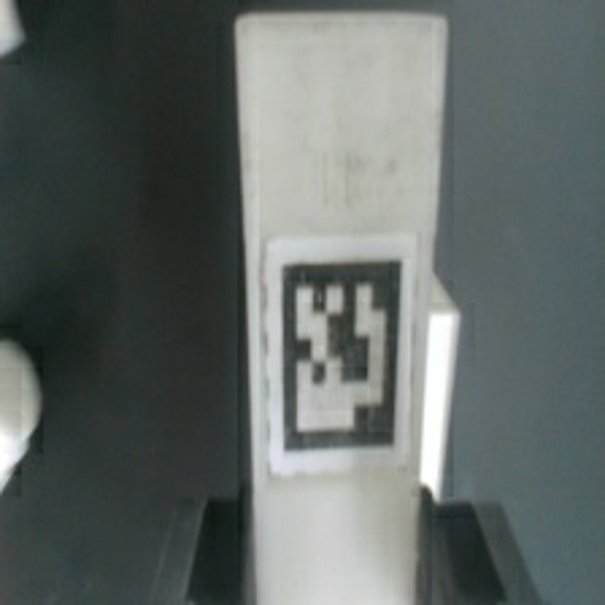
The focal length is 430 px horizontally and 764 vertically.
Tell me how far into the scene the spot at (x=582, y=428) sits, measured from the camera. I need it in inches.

6.9 inches

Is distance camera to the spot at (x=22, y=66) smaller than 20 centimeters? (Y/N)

Y

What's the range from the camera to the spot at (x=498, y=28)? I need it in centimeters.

14.4 centimeters

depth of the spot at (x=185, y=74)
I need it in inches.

5.5 inches

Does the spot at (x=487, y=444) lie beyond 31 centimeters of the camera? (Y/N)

N

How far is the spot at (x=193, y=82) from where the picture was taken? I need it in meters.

0.141 meters

